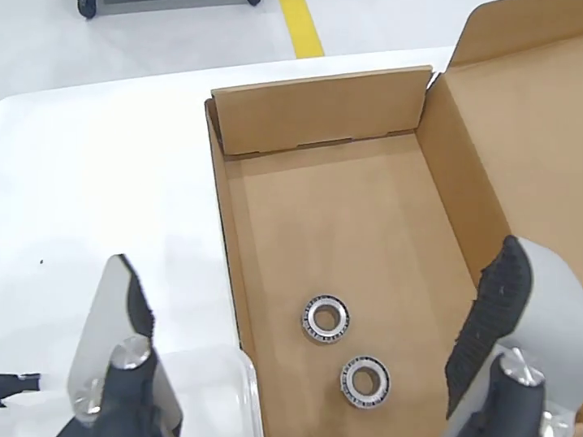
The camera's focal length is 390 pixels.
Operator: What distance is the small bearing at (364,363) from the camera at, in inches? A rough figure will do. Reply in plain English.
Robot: From where the picture was taken, the small bearing at (364,363) is about 12 in away.
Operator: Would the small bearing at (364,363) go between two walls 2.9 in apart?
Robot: Yes
